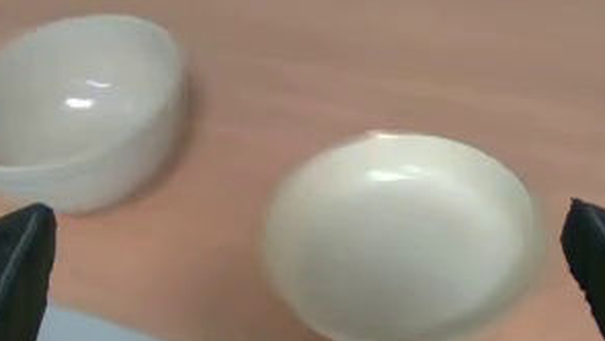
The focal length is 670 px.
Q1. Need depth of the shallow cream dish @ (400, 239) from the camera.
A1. It's 380mm away.

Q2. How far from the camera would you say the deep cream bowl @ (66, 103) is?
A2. Roughly 468mm.

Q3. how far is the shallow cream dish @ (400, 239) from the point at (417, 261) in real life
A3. I get 18mm.

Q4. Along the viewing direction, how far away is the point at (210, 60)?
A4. Approximately 531mm.

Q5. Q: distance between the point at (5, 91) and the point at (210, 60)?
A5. Around 158mm, point to point.

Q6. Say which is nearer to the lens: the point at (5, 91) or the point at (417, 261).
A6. the point at (417, 261)

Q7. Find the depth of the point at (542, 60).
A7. I'd estimate 482mm.

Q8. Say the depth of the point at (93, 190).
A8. It's 383mm away.

